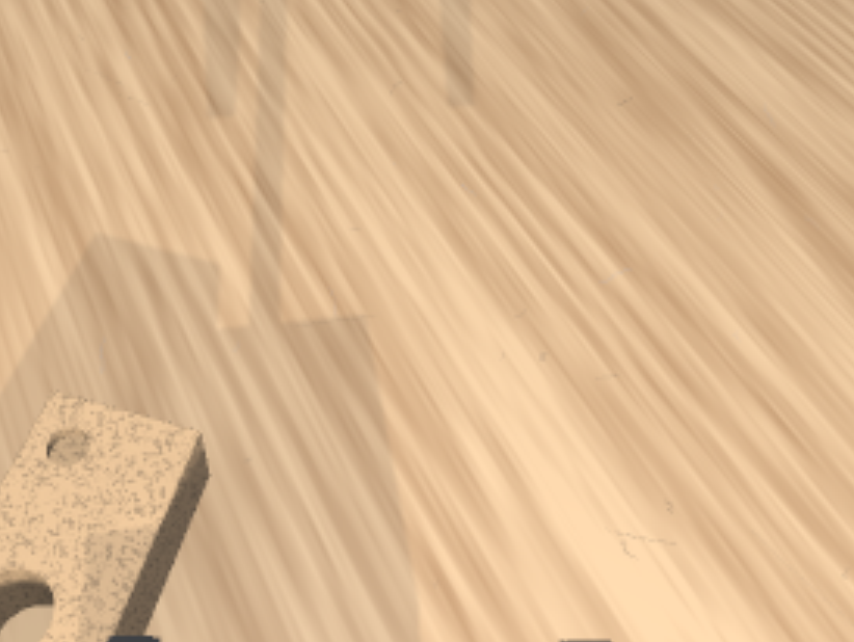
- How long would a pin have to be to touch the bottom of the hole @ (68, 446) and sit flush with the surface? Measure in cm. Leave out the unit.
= 0.4
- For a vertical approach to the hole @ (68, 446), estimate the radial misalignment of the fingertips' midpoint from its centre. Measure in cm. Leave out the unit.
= 10.0
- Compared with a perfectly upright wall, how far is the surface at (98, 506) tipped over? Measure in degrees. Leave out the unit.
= 90
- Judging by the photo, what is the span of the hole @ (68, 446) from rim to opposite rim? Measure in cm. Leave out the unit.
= 1.1
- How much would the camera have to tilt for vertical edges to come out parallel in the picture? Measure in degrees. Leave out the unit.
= 55
